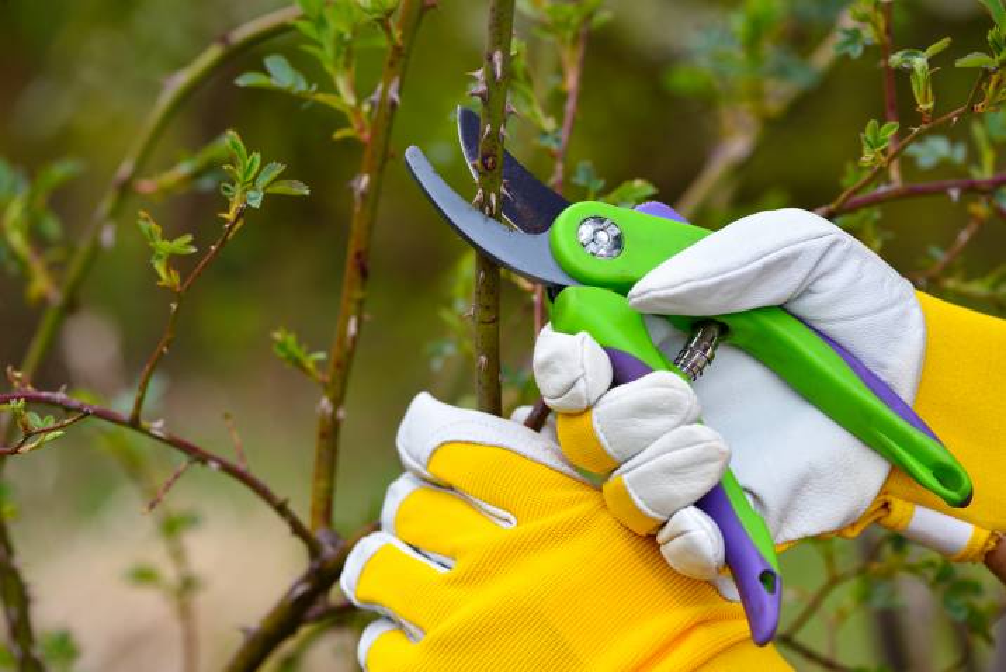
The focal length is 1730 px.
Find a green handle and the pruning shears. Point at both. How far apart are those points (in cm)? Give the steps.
Green handle: pixel (770, 345), depth ≈ 54.1 cm
Pruning shears: pixel (772, 336), depth ≈ 53.9 cm
Gap in the image plane ≈ 0.3 cm
Depth gap = 54.1 - 53.9 = 0.2 cm
Total distance = √(gap in the image plane² + depth gap²) = √(0.3² + 0.2²) = 0.4 cm
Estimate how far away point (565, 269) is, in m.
0.53
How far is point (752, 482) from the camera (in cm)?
54.0
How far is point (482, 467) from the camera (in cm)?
54.1
